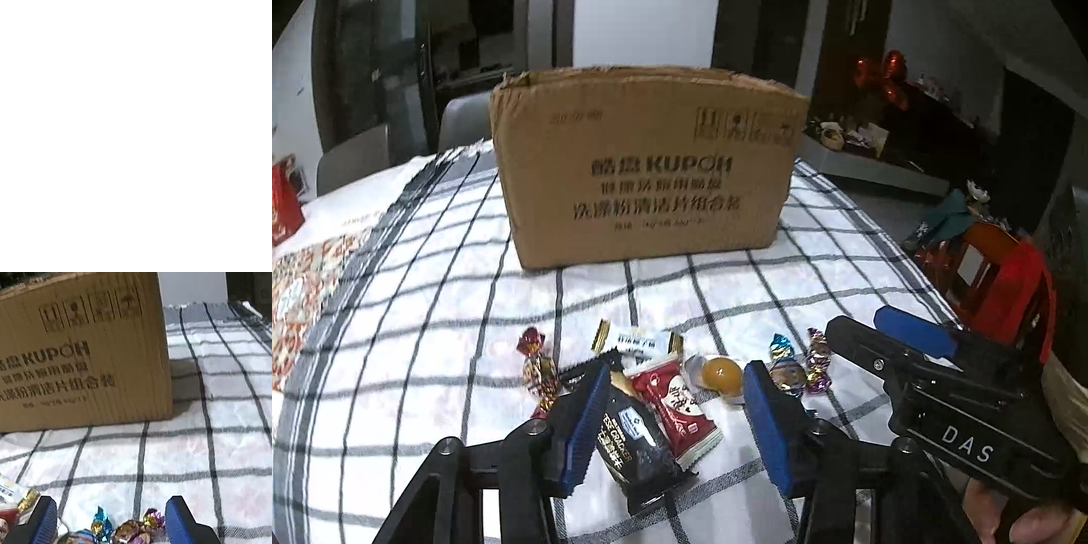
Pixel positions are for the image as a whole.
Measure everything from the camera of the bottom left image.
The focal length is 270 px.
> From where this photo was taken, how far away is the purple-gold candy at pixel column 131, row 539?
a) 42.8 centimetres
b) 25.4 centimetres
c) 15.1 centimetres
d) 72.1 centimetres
c)
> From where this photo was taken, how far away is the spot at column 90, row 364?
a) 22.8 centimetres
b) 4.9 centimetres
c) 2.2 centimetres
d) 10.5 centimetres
a)
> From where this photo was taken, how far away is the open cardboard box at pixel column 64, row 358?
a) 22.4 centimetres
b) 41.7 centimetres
a)
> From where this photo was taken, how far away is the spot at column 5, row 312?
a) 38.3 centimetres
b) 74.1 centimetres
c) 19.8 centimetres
c)
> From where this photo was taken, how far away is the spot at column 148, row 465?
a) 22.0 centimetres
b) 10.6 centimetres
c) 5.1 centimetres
a)
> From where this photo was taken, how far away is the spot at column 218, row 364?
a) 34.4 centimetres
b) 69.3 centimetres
a)
